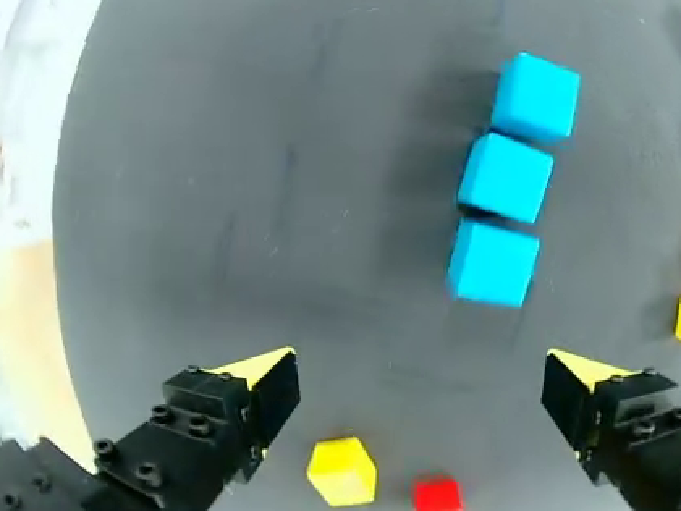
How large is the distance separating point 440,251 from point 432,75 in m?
0.088

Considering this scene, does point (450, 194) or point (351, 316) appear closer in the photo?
point (450, 194)

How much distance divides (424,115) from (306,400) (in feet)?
0.563

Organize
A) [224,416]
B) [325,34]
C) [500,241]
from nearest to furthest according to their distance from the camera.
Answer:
[224,416], [500,241], [325,34]

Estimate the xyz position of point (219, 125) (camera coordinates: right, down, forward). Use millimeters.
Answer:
(-69, -68, 168)

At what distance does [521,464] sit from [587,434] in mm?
168

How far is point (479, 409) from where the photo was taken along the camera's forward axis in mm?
176

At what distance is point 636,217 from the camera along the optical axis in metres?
0.135

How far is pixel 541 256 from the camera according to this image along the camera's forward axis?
152 millimetres

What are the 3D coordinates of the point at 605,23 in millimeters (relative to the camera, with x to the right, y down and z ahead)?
(143, -134, 114)

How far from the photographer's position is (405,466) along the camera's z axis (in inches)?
7.64

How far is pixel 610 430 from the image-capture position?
5.1 cm

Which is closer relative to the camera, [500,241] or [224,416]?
[224,416]

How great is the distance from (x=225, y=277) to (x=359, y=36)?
0.146m

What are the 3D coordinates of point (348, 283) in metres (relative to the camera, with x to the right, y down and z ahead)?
(0.004, 0.014, 0.172)

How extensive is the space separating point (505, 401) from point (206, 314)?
184 millimetres

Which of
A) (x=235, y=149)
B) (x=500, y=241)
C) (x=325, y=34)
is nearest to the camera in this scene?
(x=500, y=241)

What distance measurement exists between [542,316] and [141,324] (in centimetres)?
25.3

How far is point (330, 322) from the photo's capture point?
179 mm

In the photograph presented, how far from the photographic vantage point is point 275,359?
10.4cm

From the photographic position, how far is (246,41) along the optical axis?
15.6cm

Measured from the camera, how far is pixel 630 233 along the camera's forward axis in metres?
0.138

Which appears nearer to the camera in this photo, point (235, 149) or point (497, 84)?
point (497, 84)
